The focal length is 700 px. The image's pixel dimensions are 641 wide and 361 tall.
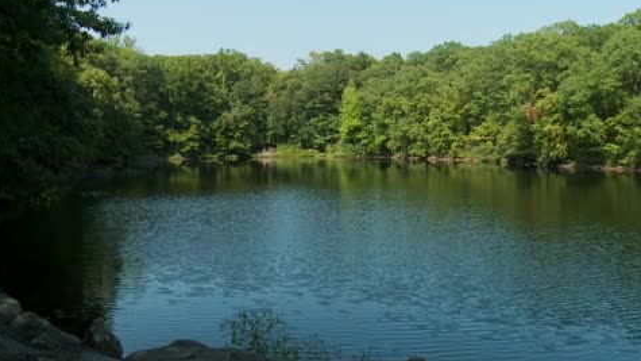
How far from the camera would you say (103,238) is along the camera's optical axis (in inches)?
1064

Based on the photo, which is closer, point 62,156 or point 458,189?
point 62,156

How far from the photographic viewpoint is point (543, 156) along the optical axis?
67749 millimetres

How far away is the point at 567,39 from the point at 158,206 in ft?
165

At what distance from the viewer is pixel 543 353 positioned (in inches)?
536

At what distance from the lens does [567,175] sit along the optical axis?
193 ft

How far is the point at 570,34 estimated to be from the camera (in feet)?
252

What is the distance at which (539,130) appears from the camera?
2645 inches

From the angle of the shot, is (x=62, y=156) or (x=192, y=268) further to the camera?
(x=192, y=268)

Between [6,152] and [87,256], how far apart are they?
14705mm

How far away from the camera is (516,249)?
80.2 ft

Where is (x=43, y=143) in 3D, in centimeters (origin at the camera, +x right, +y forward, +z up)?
(-394, 1014, 52)

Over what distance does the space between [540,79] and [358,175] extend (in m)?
22.2

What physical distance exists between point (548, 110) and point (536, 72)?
6.18m

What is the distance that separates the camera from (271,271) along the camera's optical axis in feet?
71.2

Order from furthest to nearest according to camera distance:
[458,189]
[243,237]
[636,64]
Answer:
[636,64], [458,189], [243,237]

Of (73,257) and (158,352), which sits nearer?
(158,352)

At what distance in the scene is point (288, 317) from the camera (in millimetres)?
16521

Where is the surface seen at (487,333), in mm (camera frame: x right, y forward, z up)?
(3602, 14951, -3283)

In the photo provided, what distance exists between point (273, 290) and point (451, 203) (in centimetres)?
2158

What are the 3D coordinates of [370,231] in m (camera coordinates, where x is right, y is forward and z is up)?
(2.10, 29.38, -2.16)

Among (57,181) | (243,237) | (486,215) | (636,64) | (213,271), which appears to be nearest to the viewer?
(57,181)

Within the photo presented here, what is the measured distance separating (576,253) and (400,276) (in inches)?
273
